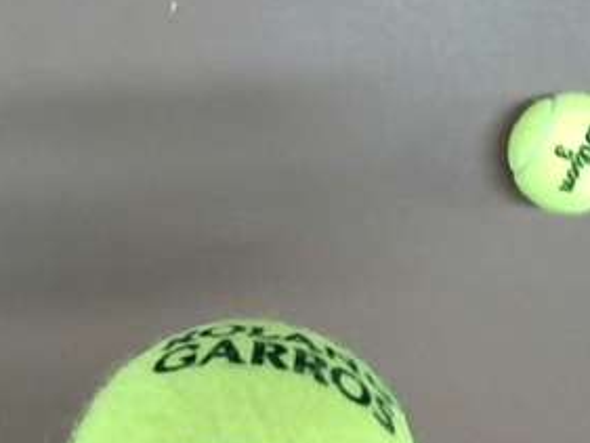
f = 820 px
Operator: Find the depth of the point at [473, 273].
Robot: 50.5 cm
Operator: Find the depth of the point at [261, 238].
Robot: 50.5 cm
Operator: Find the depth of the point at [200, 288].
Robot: 51.2 cm
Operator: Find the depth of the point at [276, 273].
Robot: 50.9 cm
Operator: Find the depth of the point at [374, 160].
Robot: 49.3 cm
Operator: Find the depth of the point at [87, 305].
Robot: 51.7 cm
